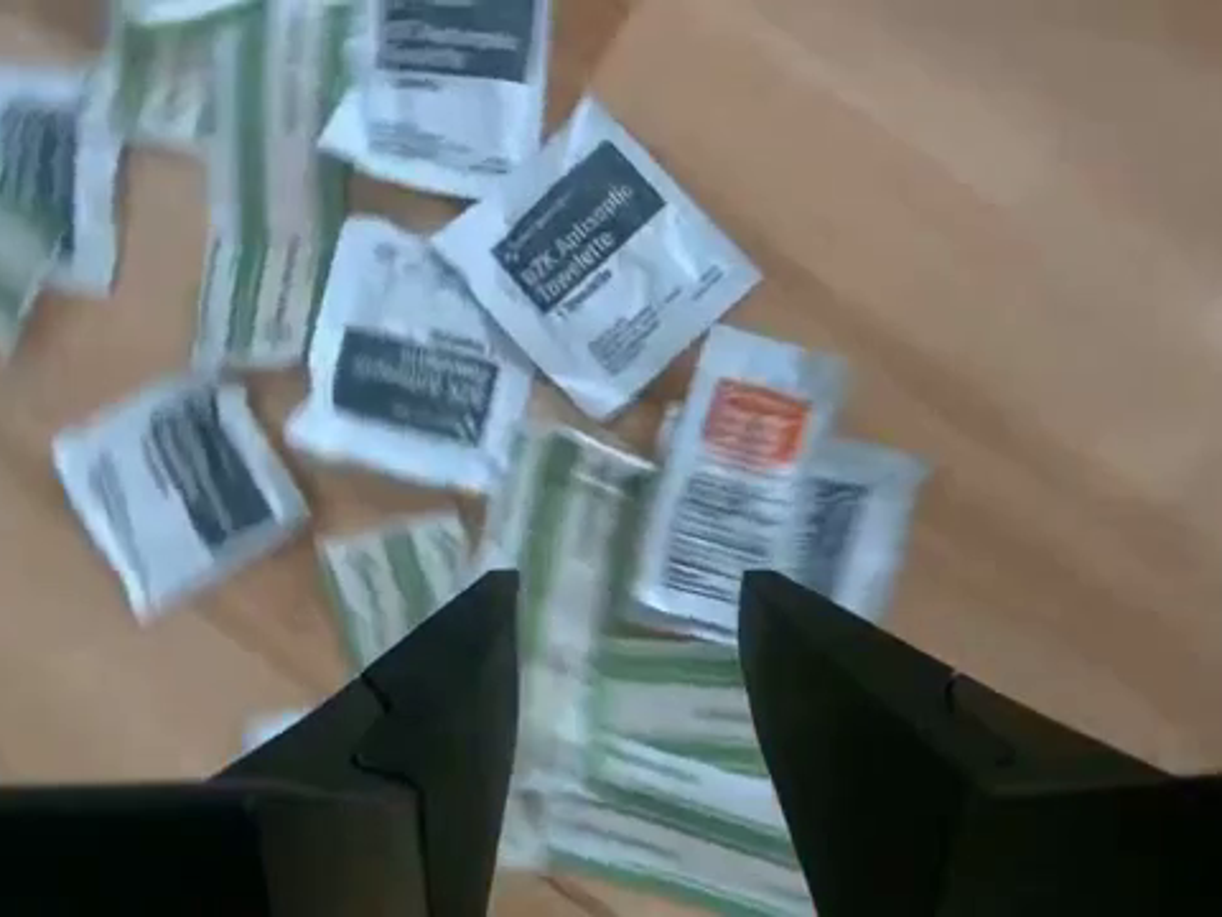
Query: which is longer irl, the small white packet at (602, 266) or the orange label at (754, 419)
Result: The small white packet
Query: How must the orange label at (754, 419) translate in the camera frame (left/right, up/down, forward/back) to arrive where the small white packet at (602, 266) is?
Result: 33mm left, 34mm up, 5mm forward
